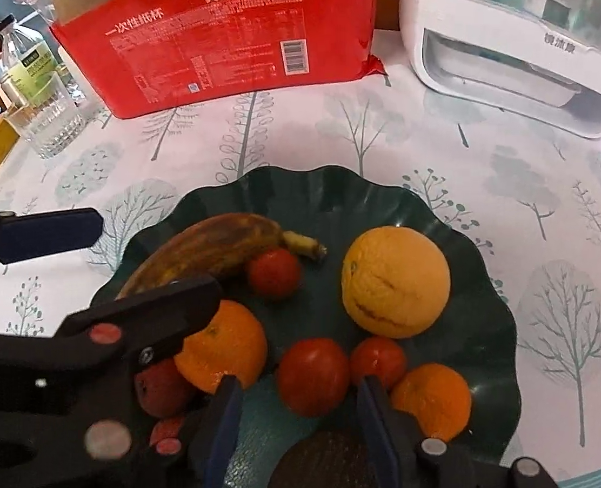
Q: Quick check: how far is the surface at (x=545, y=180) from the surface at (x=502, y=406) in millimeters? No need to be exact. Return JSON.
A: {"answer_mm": 201}
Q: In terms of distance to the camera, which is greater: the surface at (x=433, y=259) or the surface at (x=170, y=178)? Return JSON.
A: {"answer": "surface at (x=170, y=178)"}
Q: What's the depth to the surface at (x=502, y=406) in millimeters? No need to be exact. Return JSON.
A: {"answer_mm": 123}
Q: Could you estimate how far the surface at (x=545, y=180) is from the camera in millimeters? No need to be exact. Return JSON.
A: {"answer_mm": 222}
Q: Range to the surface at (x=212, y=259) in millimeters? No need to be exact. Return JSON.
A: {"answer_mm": 170}
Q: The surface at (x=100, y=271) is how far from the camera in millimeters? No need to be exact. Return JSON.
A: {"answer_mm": 215}
